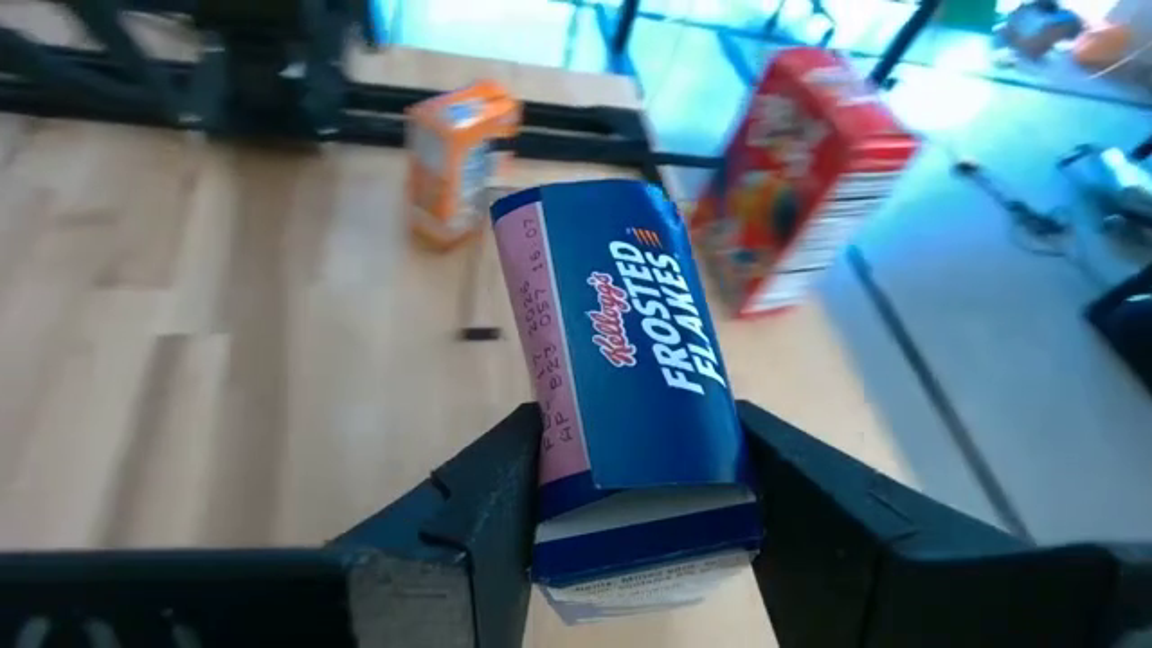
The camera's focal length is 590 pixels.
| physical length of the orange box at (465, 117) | 12 centimeters |
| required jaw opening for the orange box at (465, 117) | 7 centimeters |
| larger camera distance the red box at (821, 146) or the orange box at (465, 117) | the orange box |
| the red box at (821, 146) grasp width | 8 centimeters |
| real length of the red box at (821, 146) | 13 centimeters |
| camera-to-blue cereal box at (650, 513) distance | 9 centimeters |
